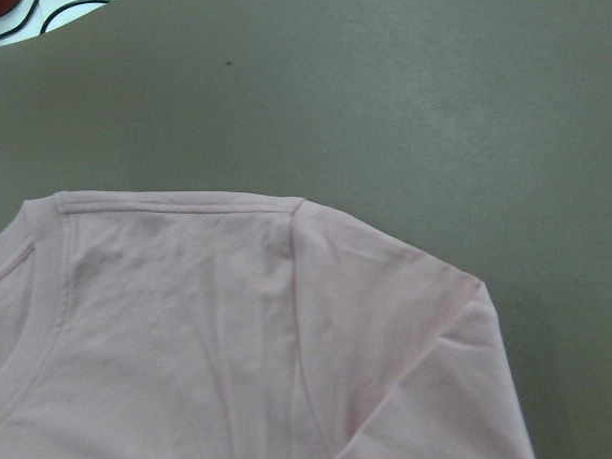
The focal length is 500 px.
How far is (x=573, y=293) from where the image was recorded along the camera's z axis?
0.199 metres

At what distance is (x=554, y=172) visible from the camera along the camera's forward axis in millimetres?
214

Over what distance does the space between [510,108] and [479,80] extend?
0.021 meters

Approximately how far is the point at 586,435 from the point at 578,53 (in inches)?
6.55

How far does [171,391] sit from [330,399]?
7.4 cm

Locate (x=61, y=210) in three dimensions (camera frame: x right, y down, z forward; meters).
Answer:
(-0.131, -0.010, 0.272)

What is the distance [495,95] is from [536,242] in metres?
0.073

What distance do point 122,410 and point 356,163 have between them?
6.23 inches

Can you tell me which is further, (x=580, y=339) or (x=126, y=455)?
(x=126, y=455)

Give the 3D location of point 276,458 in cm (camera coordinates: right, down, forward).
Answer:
(-1.2, 9.6, 20.8)

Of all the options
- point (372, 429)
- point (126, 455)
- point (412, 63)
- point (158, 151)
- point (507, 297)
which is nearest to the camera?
point (372, 429)

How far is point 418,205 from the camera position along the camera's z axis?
0.225m

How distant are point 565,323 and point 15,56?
1.106 ft

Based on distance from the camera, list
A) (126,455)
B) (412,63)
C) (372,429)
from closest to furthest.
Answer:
(372,429), (126,455), (412,63)

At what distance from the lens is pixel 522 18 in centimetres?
23.7

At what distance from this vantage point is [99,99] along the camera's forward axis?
0.288 meters

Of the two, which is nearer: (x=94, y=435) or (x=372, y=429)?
(x=372, y=429)

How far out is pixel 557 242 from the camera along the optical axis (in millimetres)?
206

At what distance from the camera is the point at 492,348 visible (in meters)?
0.177

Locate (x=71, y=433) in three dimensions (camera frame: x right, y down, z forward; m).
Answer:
(-0.109, 0.095, 0.235)

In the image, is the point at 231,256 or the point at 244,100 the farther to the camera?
the point at 244,100

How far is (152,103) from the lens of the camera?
10.94 inches

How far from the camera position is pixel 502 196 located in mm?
217
